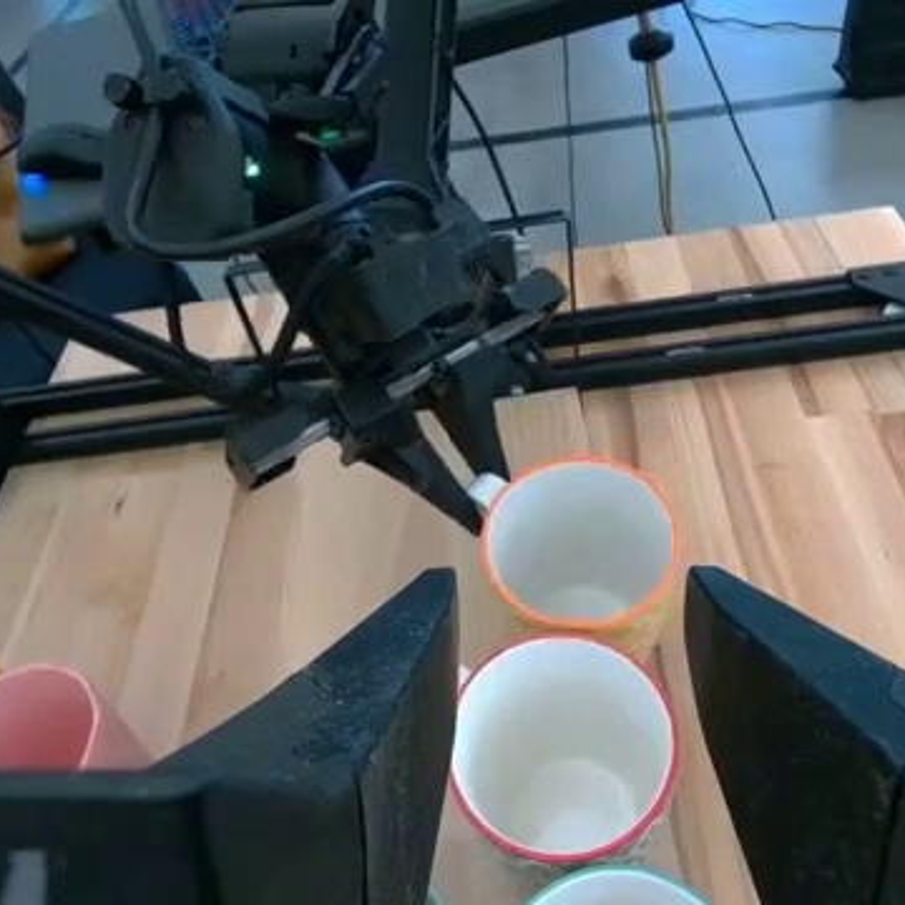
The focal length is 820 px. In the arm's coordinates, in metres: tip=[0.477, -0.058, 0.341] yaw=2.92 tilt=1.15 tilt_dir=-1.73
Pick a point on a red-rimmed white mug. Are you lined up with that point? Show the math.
Red-rimmed white mug: at (541, 705)
Going straight down, the gripper lands: below the picture
Error right in the picture ≈ -0.023 m
Error up in the picture ≈ 0.100 m
Picture right, in the arm's axes = (cos(yaw), sin(yaw)) = (cos(2.92), sin(2.92)) = (-0.976, 0.220)
Picture up, in the arm's axes = (-sin(yaw), cos(yaw)) = (-0.220, -0.976)
Move = error right · picture right + error up · picture up = -0.023 · (-0.976, 0.220) + 0.100 · (-0.220, -0.976) = (0.000, -0.103) m
Goal = tip + move = (0.477, -0.058) + (0.000, -0.103) = (0.477, -0.161) m
Distance to move = √(0.000² + (-0.103)²) = 0.103 m
Lined up (within 0.02 m)? 0.103 ≥ 0.02, so no
